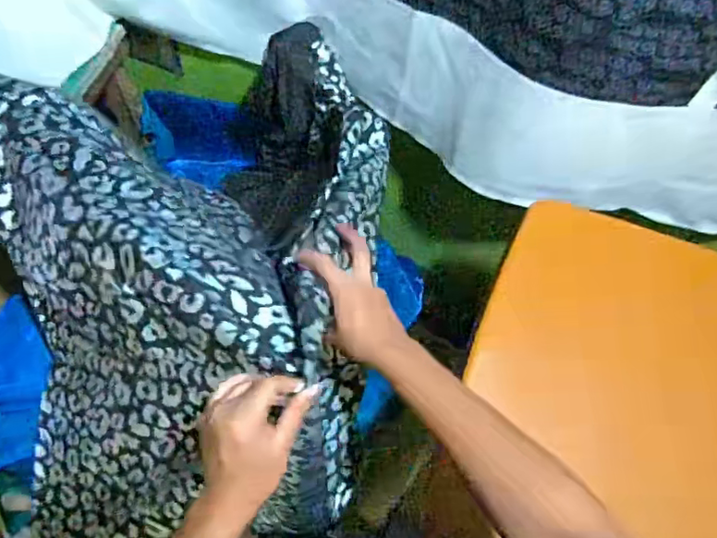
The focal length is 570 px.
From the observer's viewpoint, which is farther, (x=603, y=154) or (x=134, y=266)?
(x=603, y=154)

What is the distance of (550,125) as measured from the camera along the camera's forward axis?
745mm

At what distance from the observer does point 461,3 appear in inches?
25.70

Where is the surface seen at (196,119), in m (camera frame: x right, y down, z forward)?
(-0.314, -0.285, 1.095)

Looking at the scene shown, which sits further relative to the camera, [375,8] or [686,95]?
[375,8]

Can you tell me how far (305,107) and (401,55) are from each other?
15.0 cm

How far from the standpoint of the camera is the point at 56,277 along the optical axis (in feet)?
1.980

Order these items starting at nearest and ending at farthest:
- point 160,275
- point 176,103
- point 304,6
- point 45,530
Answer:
point 160,275 < point 45,530 < point 304,6 < point 176,103

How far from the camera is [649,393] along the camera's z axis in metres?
1.304

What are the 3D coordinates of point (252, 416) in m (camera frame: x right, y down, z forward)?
(-0.077, 0.107, 0.405)

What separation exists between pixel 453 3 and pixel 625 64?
0.647 feet

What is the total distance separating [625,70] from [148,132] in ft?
2.807

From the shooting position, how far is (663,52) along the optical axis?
0.576 m

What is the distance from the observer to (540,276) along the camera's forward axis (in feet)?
2.468

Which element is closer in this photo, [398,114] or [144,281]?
[144,281]

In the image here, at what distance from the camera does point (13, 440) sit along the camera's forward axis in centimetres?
85.4

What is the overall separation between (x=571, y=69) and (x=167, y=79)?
0.737 metres

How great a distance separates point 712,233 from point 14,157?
0.982 metres

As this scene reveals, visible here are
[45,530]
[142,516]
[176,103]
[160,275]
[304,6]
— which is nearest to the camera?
[160,275]

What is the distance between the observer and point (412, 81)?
0.803 metres

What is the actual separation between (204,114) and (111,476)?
695 mm

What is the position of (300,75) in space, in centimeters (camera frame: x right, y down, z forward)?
(-8.3, -27.2, 81.3)

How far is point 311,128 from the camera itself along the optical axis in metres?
0.821
